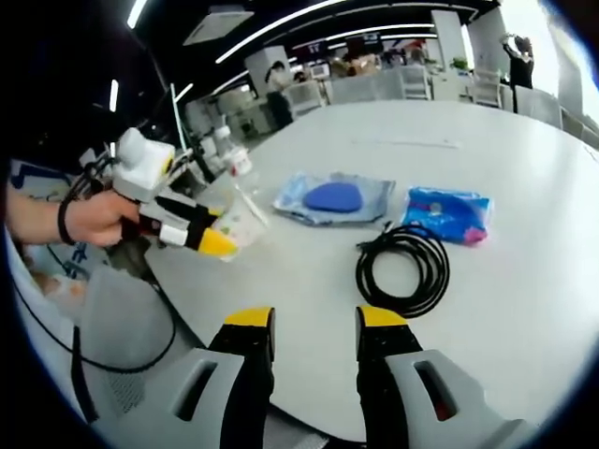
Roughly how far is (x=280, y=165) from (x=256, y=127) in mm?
4047

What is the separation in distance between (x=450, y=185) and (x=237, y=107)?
4.86 metres

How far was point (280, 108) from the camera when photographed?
271.0 cm

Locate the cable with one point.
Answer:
[402, 270]

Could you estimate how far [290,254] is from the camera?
0.28 metres

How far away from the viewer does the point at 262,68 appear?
3.16 metres

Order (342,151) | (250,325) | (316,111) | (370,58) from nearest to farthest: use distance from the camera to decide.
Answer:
(250,325) < (342,151) < (316,111) < (370,58)

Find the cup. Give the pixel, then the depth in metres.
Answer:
(241,219), 0.234 metres

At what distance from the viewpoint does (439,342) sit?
5.26 inches

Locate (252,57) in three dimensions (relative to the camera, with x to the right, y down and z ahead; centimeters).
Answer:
(-119.5, -344.7, 302.8)

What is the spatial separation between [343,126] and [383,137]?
0.683ft

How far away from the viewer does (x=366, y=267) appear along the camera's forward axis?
0.22 meters

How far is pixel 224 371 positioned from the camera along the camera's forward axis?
4.6cm

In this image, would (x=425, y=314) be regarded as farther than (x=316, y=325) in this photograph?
No

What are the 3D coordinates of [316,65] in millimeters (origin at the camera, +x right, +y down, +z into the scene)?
(144, -2709, 2716)

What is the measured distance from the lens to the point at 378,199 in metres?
0.30

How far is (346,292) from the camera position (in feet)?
0.70

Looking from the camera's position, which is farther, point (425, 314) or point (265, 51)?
point (265, 51)

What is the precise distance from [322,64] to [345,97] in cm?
259.0
